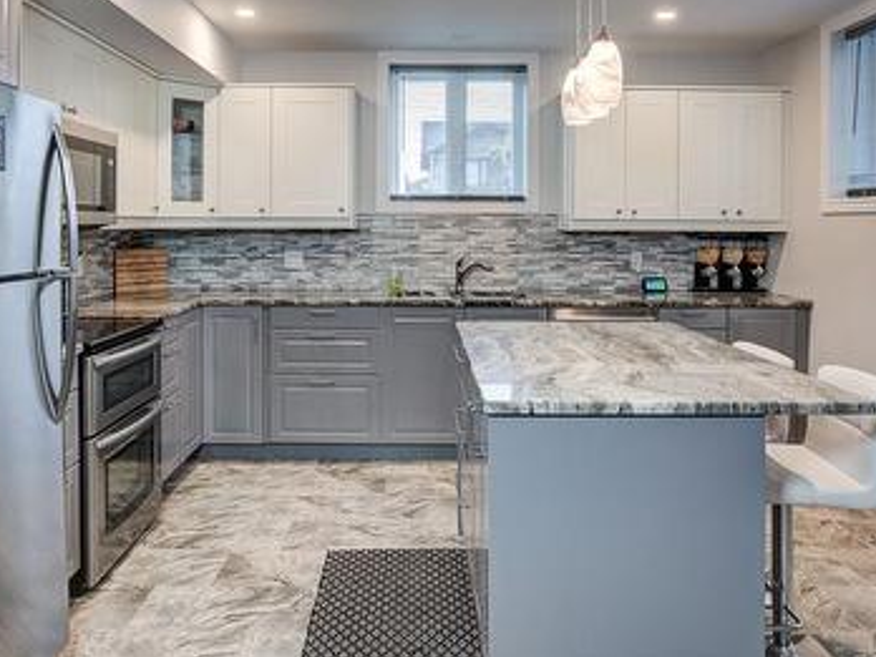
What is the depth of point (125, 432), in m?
2.861
